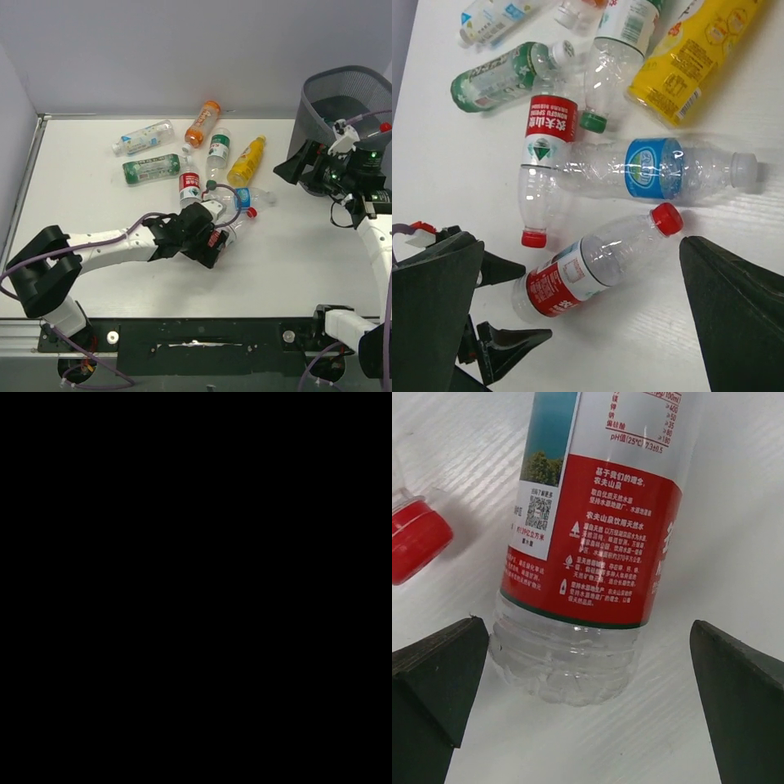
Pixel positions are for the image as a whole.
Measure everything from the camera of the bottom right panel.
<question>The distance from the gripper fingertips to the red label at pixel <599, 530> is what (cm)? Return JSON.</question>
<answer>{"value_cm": 4.6}</answer>
